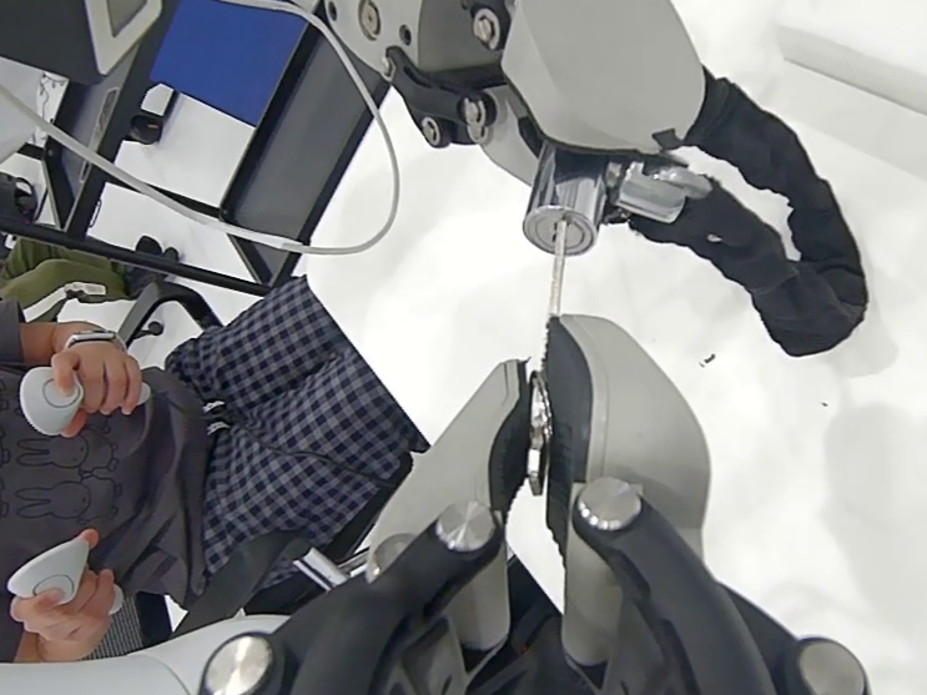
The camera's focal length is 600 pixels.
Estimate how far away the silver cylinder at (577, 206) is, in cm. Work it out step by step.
Physical span ≈ 1.8 cm
Endpoints: (530, 195), (604, 213)
Span in pixels = sqrt((604 - 530)^2 + (213 - 195)^2) = 76 px
Distance from the camera = focal length * physical span / span in pixels = 600 * 1.8 / 76 = 14.2 cm
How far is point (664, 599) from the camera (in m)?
0.075
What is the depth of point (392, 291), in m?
0.601
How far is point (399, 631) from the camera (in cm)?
7.2
